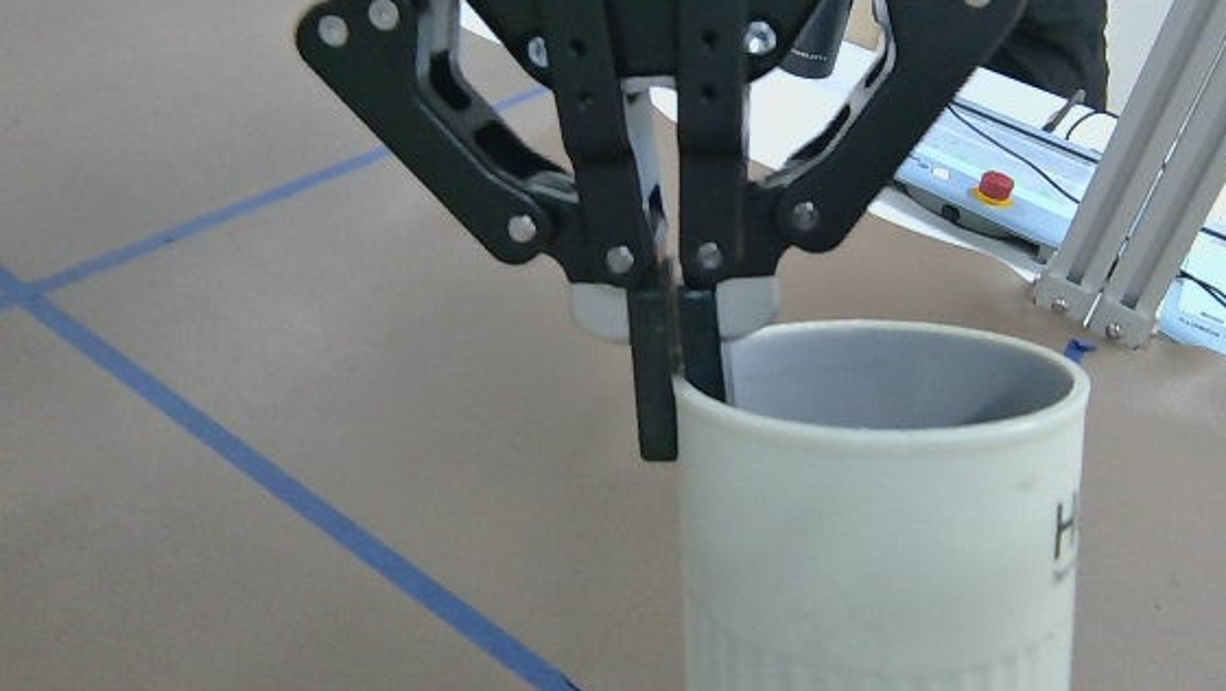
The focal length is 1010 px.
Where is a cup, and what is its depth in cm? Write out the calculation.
Pixel: (881, 490)
Edge pixels: (682, 543), (1076, 543)
Size in the image = 1076 - 682 = 394 px
True size ≈ 6.2 cm
Depth = focal length * true size / size in the image = 1010 * 6.2 / 394 = 15.9 cm
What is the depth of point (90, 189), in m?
0.513
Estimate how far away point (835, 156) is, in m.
0.178
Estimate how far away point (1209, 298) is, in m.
0.813
